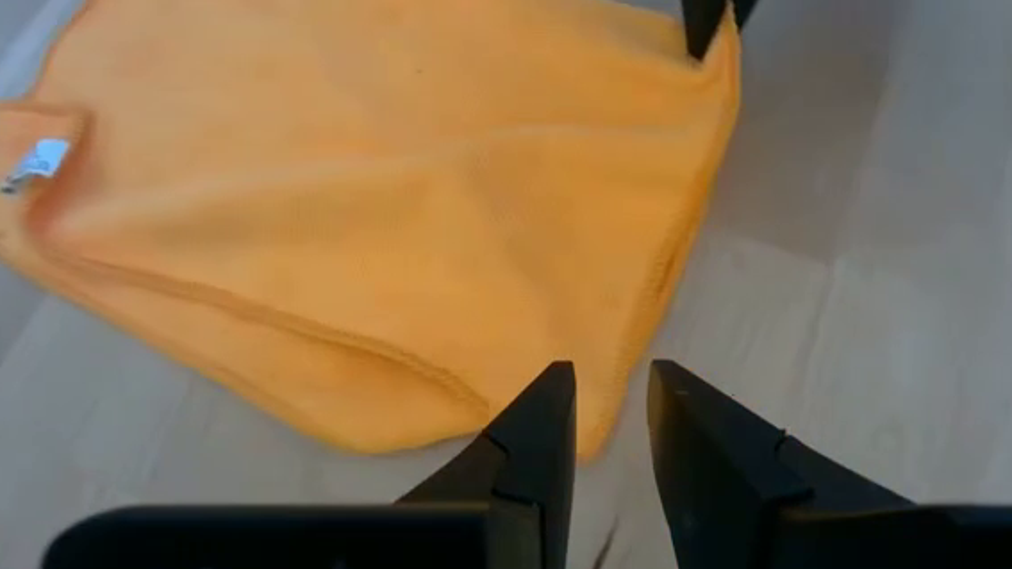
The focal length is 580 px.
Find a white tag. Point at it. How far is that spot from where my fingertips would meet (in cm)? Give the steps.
Where the fingertips would meet: at (604, 396), depth ~ 11.0 cm
White tag: at (40, 157), depth ~ 24.5 cm
Forward = object depth - fingertip depth = 24.5 - 11.0 = 13.5 cm
Right of the fingertips ~ -22.9 cm
Down from the fingertips ~ -7.8 cm
Straight-line distance = sqrt(forward**2 + right**2 + down**2) = sqrt(13.5**2 + (-22.9)**2 + (-7.8)**2) = 27.7 cm
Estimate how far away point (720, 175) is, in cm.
21.8
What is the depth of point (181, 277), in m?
0.220
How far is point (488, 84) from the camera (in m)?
0.233
